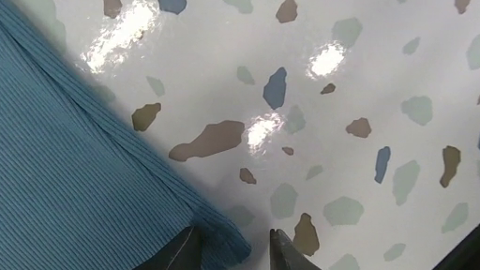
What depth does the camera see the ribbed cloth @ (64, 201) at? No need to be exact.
14 cm
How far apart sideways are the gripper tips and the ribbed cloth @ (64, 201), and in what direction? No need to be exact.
Left: 7 cm
